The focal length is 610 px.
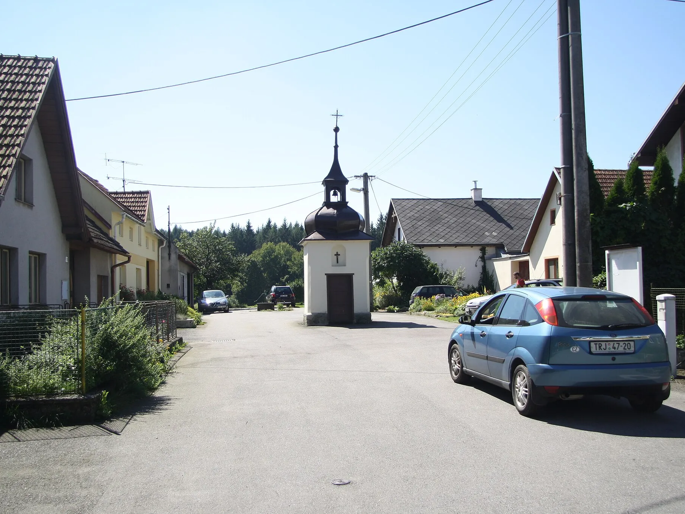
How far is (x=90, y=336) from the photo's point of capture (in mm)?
8763

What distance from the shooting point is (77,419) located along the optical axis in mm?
7723

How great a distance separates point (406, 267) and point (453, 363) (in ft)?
94.0

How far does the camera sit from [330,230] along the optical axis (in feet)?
94.0

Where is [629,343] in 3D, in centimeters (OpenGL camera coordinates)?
(342, -103, -728)

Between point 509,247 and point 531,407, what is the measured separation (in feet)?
116

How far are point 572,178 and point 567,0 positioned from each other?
11.2ft

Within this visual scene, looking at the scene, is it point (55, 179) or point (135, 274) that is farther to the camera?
point (135, 274)

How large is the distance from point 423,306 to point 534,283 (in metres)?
14.3

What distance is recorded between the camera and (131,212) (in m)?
27.1

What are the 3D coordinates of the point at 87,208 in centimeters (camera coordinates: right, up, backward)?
(-875, 166, -2108)

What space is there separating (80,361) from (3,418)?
109cm

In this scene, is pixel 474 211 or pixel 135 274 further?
pixel 474 211

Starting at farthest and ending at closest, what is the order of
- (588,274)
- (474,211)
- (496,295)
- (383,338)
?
1. (474,211)
2. (383,338)
3. (588,274)
4. (496,295)

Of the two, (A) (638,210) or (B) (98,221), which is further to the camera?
(B) (98,221)

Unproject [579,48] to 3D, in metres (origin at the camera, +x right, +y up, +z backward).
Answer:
(4.40, 3.89, -11.37)

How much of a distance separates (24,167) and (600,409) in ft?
39.8

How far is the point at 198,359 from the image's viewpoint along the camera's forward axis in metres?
14.4

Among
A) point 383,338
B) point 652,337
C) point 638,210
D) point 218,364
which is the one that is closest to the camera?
point 652,337

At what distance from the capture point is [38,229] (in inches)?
536

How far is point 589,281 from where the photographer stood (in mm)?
11085

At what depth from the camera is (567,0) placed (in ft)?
38.1

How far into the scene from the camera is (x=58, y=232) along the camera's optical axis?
15.1 metres
